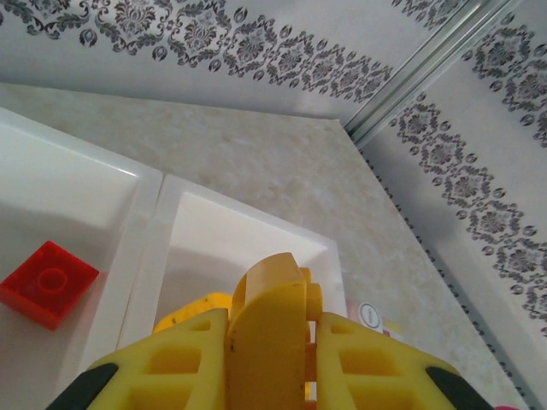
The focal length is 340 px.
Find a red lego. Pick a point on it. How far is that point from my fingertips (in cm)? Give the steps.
Where the fingertips would meet: at (270, 330), depth ~ 9.4 cm
Red lego: at (44, 288), depth ~ 16.9 cm
Forward = object depth - fingertip depth = 16.9 - 9.4 = 7.5 cm
Right of the fingertips ~ -11.4 cm
Down from the fingertips ~ 0.7 cm
Straight-line distance = sqrt(forward**2 + right**2 + down**2) = sqrt(7.5**2 + (-11.4)**2 + 0.7**2) = 13.7 cm
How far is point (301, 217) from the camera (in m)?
0.35
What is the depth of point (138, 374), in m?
0.06
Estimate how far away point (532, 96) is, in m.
0.41
